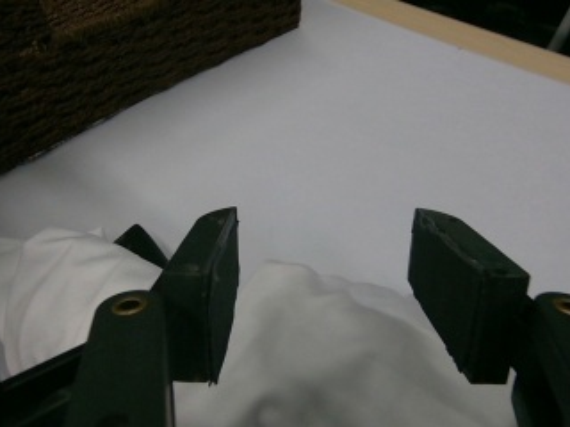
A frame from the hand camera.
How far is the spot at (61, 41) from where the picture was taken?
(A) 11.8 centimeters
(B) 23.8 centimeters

B

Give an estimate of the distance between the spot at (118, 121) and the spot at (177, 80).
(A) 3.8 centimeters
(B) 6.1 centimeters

B

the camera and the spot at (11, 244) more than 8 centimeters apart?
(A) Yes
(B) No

A

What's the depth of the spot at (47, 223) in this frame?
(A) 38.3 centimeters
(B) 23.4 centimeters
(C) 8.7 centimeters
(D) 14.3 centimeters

B

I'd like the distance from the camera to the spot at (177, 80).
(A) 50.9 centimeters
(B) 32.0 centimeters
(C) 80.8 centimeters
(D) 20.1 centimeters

B

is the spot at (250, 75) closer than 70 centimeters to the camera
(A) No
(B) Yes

B

